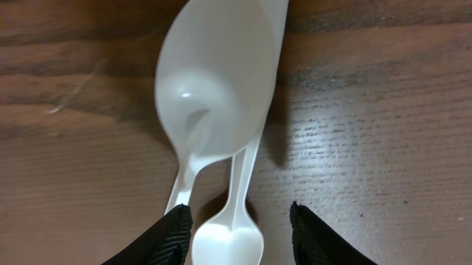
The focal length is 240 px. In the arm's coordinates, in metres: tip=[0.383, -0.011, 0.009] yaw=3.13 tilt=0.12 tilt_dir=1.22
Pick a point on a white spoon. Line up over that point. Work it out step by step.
White spoon: pixel (228, 239)
Spot straight below the gripper: (236, 191)
Offset right in the image ≈ -0.004 m
Offset up in the image ≈ -0.031 m
Image right, in the arm's axes = (cos(yaw), sin(yaw)) = (cos(3.13), sin(3.13)) = (-1.000, 0.012)
Image up, in the arm's axes = (-sin(yaw), cos(yaw)) = (-0.012, -1.000)
Move = offset right · image right + offset up · image up = -0.004 · (-1.000, 0.012) + (-0.031) · (-0.012, -1.000) = (0.004, 0.031) m
Goal = tip + move = (0.383, -0.011) + (0.004, 0.031) = (0.387, 0.020) m
Distance to move = √(0.004² + 0.031²) = 0.031 m
Lined up to begin with (within 0.02 m)? 0.031 ≥ 0.02, so no
